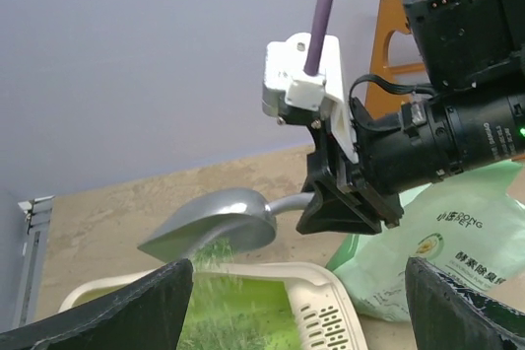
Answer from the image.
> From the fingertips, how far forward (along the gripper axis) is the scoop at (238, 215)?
Still 13.5 centimeters.
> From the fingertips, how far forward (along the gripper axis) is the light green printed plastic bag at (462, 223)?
Still 19.2 centimeters.
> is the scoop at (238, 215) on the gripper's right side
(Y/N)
N.
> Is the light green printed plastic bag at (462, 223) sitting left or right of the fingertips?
Right, no doubt.
